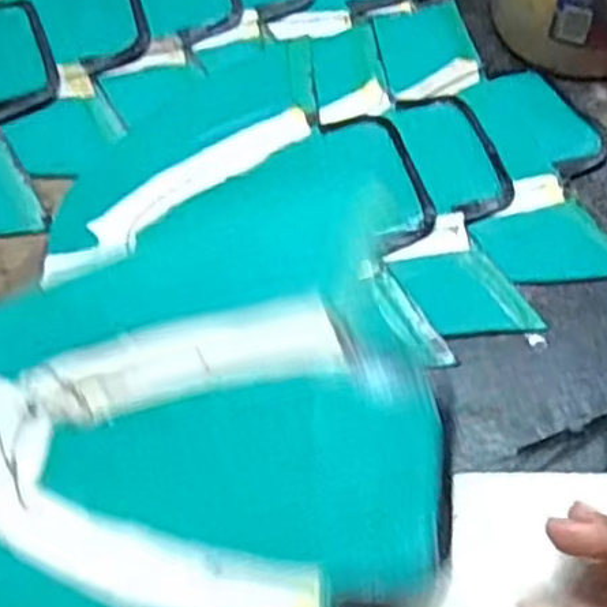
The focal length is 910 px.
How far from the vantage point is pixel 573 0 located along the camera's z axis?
491mm

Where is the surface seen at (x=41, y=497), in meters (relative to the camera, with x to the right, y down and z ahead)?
(-0.091, 0.069, 0.331)

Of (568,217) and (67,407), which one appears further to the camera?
(568,217)

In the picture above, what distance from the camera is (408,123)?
507 mm

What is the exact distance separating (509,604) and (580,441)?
0.094 metres

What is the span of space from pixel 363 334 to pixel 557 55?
283mm

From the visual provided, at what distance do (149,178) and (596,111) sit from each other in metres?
0.264

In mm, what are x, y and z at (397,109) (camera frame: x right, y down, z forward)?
(54, -109, 514)

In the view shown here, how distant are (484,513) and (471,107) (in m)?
0.253

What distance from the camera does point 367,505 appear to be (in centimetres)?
31.8

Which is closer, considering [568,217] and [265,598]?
[265,598]

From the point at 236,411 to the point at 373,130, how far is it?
8.80 inches

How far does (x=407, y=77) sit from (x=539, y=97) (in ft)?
0.261

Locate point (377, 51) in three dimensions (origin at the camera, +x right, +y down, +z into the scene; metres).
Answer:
(0.045, -0.149, 0.542)

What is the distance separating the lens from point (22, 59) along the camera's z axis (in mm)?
539

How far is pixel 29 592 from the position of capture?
31.8 cm

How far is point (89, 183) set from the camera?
0.500m

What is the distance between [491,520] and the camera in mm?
371

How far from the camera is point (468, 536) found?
0.367m

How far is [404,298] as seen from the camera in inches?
17.73
